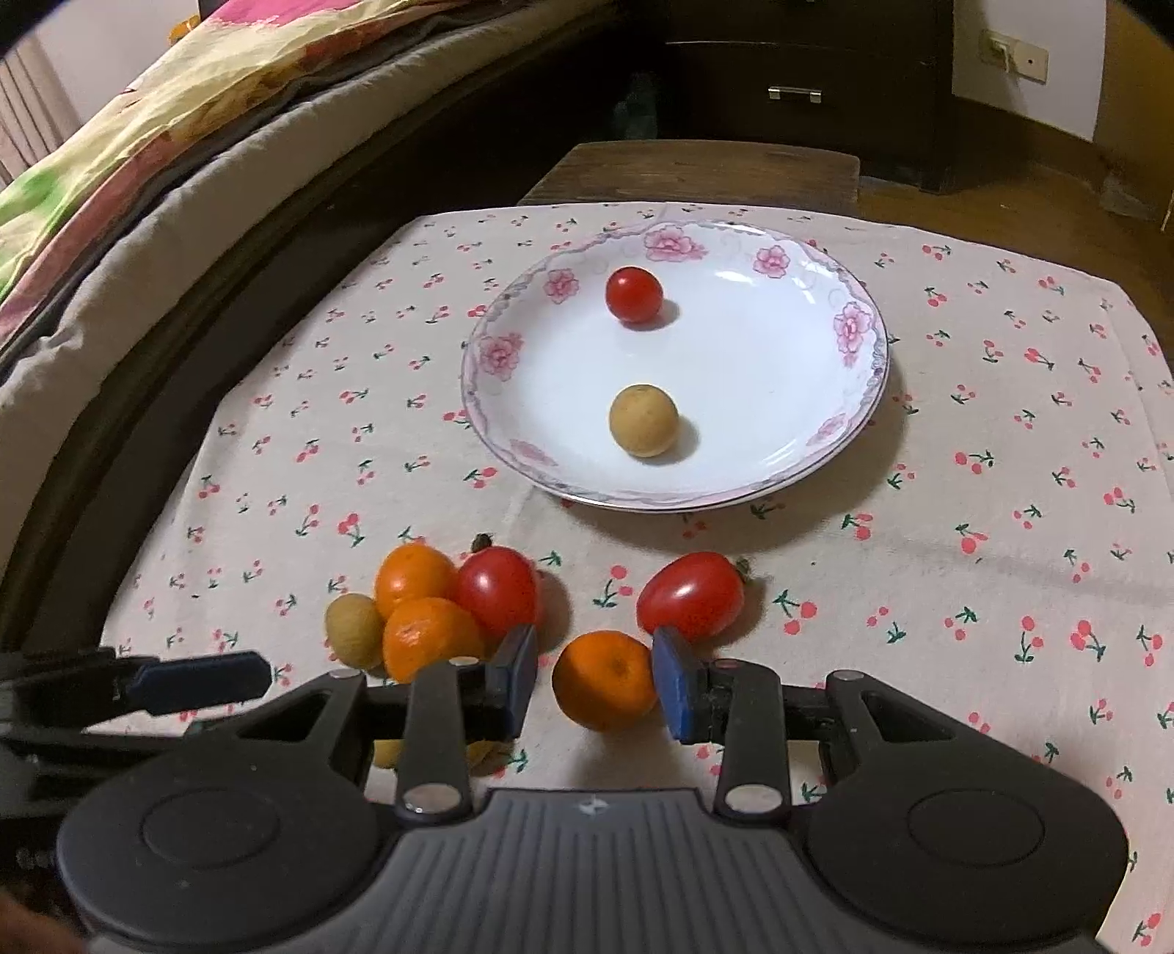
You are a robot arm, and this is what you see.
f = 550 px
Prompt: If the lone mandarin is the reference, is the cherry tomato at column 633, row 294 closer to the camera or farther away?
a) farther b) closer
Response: a) farther

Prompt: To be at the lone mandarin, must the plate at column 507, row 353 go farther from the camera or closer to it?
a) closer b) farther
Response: a) closer

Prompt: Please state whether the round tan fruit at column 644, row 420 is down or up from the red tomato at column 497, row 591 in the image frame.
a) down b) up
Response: b) up

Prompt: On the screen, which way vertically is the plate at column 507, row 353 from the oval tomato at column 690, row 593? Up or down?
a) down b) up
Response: b) up

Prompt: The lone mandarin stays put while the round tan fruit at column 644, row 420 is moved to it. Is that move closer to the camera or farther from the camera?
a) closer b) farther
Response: a) closer

